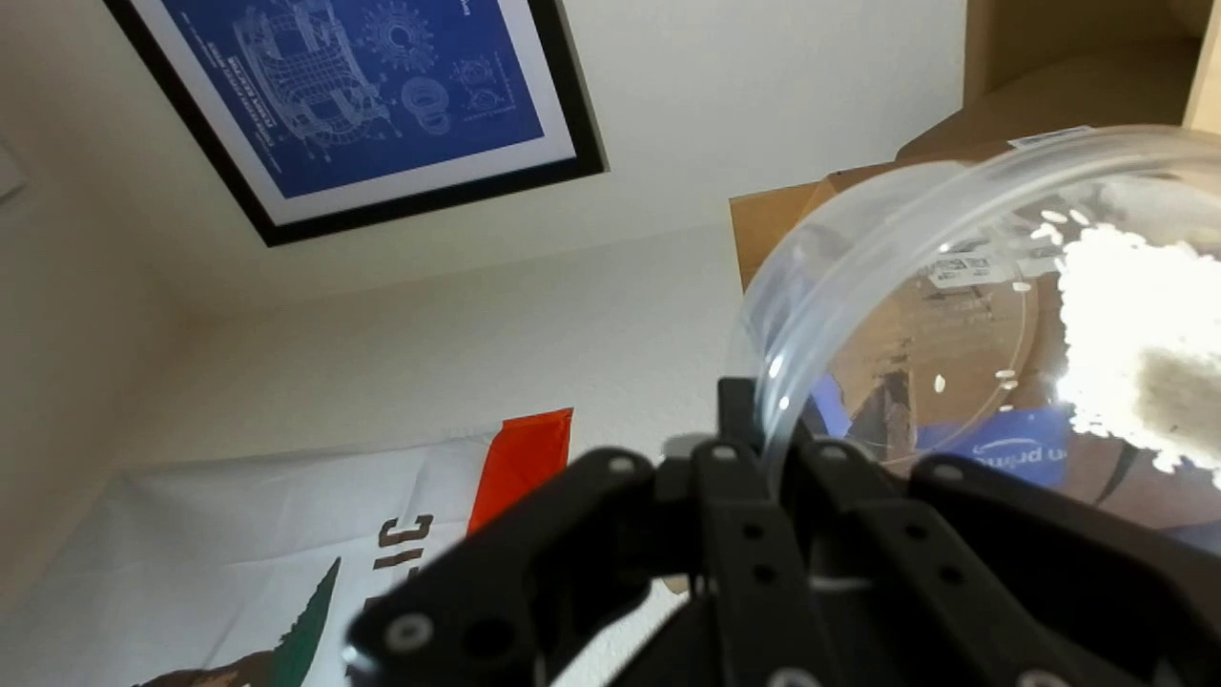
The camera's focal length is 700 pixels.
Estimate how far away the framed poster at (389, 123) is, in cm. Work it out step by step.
True size ≈ 79.0 cm
Opposite edges: (183, 123), (594, 123)
Size in pixels = 594 - 183 = 411 px
Depth = focal length · true size / size in pixels = 700 · 79.0 / 411 = 134.5 cm
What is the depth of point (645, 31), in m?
1.234
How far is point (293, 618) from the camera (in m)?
0.922
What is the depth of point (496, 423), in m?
1.113
